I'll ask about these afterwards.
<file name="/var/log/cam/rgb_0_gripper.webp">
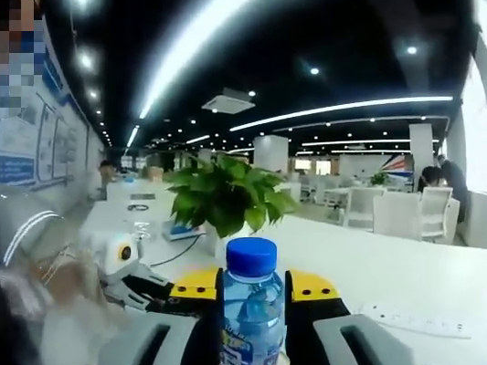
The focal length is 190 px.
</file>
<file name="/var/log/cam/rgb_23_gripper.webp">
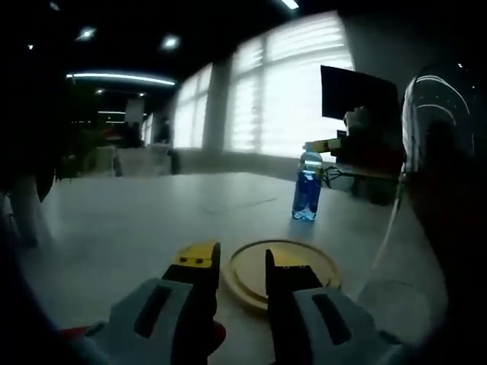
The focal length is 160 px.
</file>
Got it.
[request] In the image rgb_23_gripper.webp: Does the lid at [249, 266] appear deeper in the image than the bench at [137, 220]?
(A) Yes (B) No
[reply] B
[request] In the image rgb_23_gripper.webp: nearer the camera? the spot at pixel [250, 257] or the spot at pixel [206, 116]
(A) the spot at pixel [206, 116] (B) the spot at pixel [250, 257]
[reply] B
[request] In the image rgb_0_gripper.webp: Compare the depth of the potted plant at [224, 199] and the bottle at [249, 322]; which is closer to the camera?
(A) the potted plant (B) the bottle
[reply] B
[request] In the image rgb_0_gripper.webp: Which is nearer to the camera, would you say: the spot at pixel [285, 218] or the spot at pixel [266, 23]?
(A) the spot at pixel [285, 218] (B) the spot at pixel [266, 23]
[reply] A
